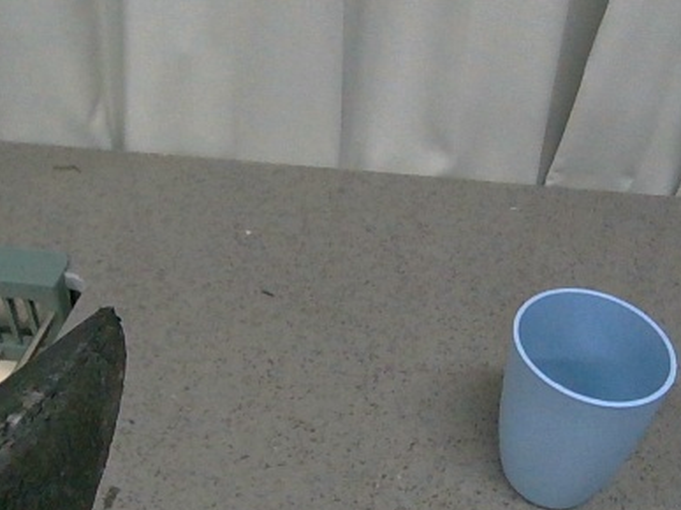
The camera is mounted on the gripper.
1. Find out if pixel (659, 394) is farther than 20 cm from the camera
Yes
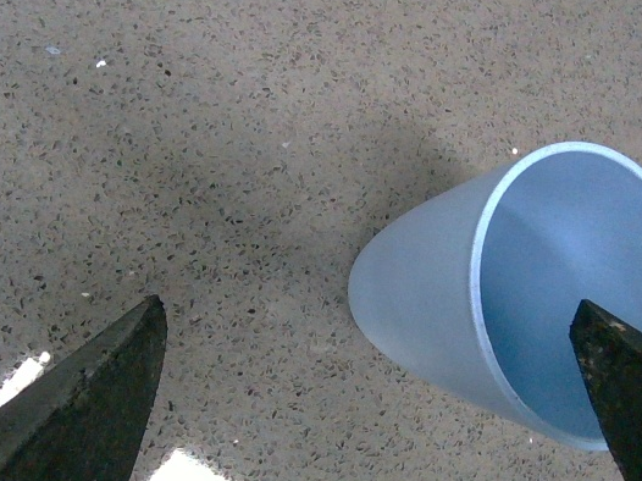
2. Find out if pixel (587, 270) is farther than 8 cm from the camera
Yes
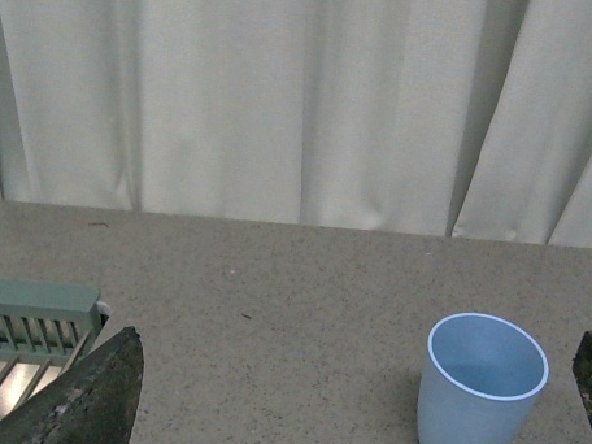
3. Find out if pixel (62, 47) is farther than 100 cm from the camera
No
